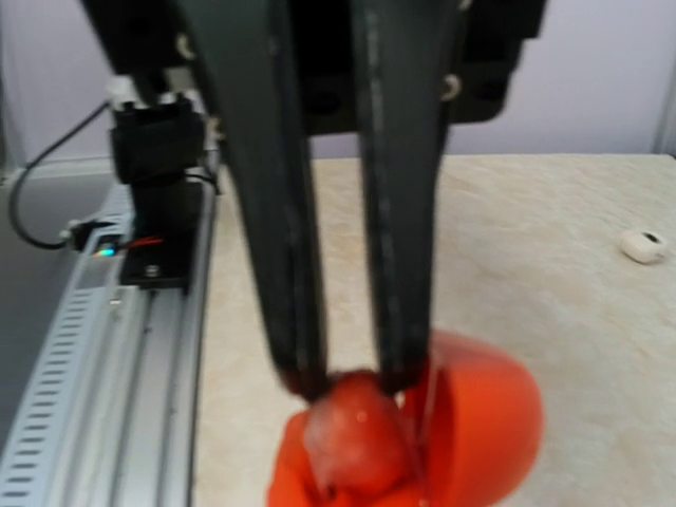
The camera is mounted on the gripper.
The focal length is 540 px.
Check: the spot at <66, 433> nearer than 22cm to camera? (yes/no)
no

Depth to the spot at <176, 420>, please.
35.4cm

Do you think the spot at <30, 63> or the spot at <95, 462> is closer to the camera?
the spot at <95, 462>

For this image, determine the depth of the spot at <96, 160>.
70.3cm

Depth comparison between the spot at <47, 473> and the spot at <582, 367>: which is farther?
the spot at <582, 367>

